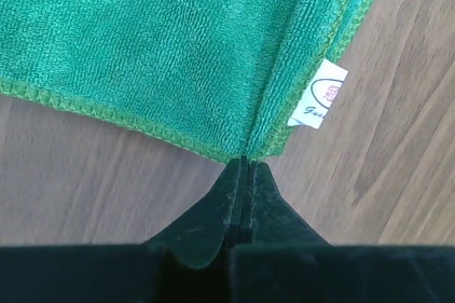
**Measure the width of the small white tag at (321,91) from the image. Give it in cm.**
1.2 cm

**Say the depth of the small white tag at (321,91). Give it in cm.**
15.6 cm

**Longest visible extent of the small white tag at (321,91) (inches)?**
1.0 in

